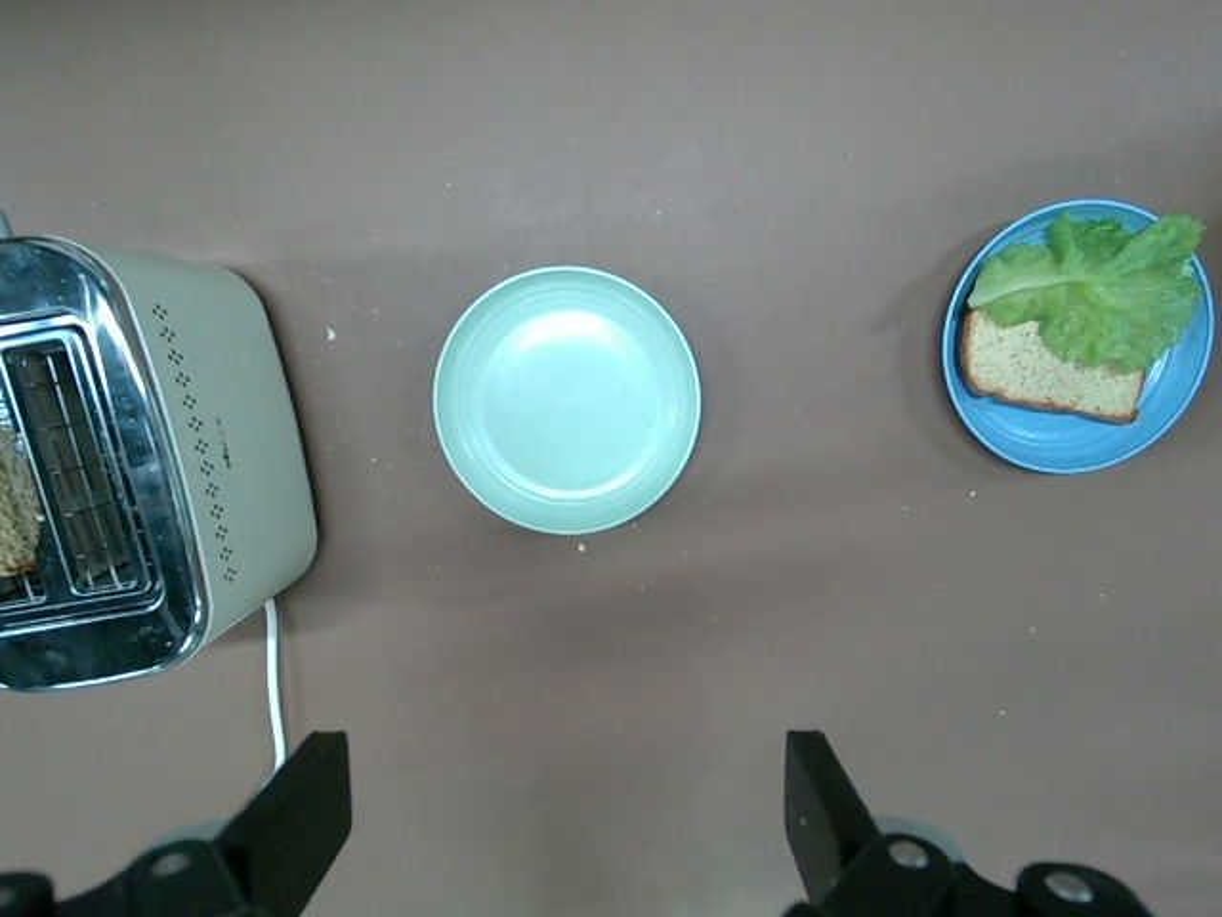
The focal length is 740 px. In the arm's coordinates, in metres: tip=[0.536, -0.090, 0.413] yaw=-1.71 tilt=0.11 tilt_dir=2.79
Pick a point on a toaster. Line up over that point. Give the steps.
Toaster: pixel (149, 440)
Where the gripper would land: (616, 440)
Gap right in the picture ~ -0.248 m
Gap up in the picture ~ 0.033 m
Picture right, in the arm's axes = (cos(yaw), sin(yaw)) = (cos(-1.71), sin(-1.71)) = (-0.139, -0.990)
Picture up, in the arm's axes = (-sin(yaw), cos(yaw)) = (0.990, -0.139)
Move = gap right * picture right + gap up * picture up = -0.248 * (-0.139, -0.990) + 0.033 * (0.990, -0.139) = (0.067, 0.241) m
Goal = tip + move = (0.536, -0.090) + (0.067, 0.241) = (0.603, 0.151) m
Distance to move = sqrt(0.067**2 + 0.241**2) = 0.250 m
Lined up to begin with (within 0.02 m)? 0.250 >= 0.02, so no
